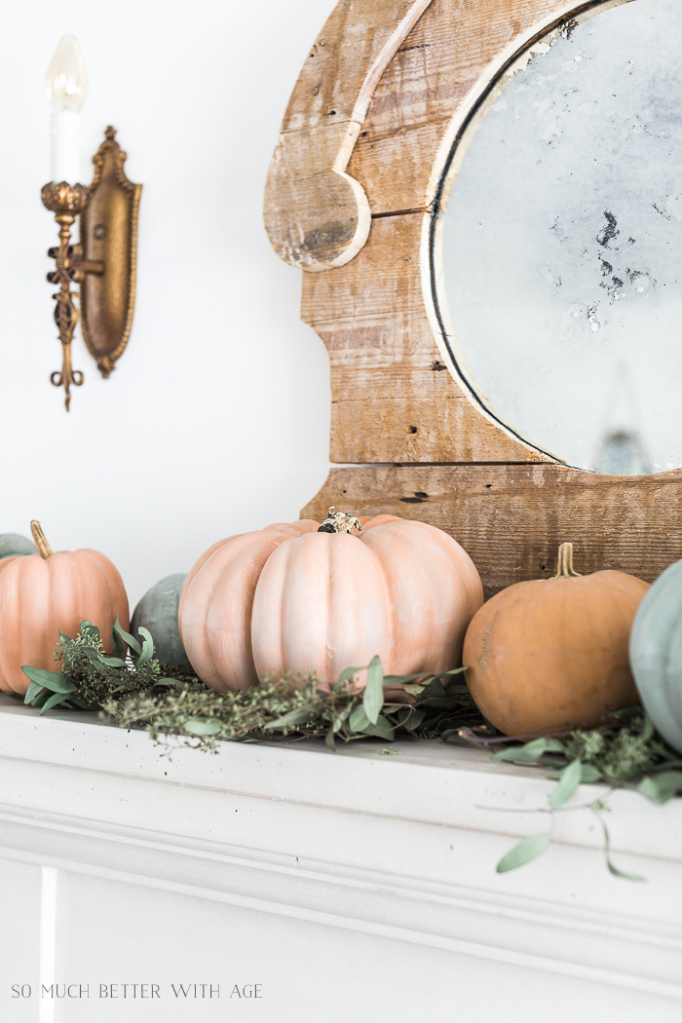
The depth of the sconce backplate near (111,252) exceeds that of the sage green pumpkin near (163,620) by 0.258 m.
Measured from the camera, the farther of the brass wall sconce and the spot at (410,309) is the brass wall sconce.
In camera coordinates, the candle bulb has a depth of 1.166 m.
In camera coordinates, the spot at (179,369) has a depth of 1.182 m.
